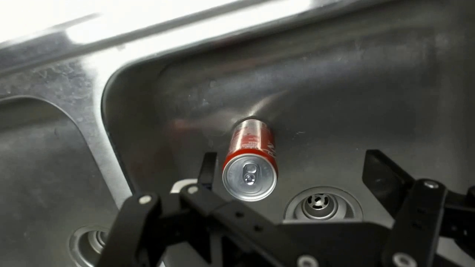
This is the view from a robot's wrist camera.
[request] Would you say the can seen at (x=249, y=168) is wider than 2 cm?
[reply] yes
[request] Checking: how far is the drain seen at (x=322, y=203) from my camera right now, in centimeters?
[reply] 39.8 cm from the camera.
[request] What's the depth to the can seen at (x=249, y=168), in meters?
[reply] Close to 0.270 m.
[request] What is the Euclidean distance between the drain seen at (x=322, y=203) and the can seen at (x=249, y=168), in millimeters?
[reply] Around 182 mm.
